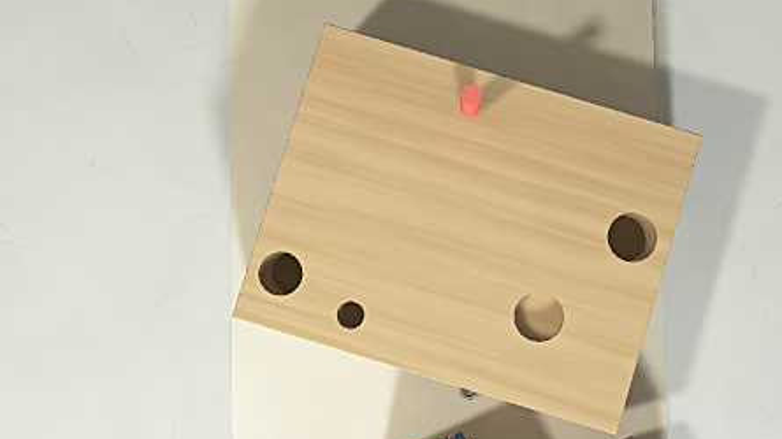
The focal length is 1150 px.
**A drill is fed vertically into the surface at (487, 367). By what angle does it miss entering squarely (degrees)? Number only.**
0

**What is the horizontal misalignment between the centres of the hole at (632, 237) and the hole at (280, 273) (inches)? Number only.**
6.4

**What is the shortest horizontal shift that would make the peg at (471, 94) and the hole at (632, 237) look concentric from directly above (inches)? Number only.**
3.8

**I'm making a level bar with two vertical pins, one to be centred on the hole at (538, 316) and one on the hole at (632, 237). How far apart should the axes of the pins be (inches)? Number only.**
2.2

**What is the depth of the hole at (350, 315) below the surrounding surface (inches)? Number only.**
0.9

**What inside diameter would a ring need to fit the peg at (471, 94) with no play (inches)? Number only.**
0.4

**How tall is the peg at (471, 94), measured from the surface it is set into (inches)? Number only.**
1.6

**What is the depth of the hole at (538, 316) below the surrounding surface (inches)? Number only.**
0.3

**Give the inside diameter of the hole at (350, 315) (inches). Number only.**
0.5

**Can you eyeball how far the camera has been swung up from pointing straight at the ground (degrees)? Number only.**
4

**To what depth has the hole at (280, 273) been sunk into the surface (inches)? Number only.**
1.6

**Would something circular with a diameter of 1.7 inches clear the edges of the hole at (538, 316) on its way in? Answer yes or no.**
no

